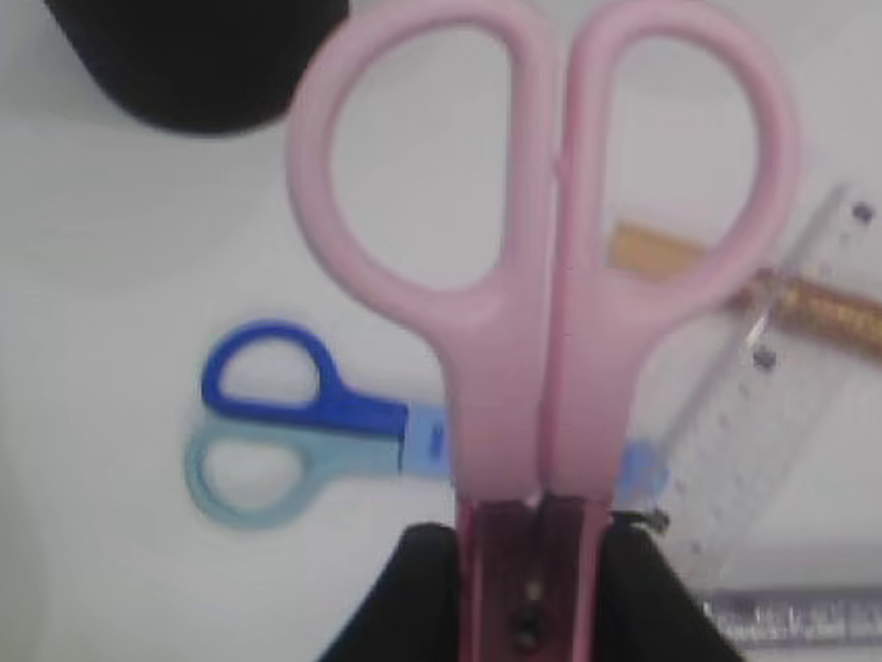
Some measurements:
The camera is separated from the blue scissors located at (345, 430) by 25.7 cm.
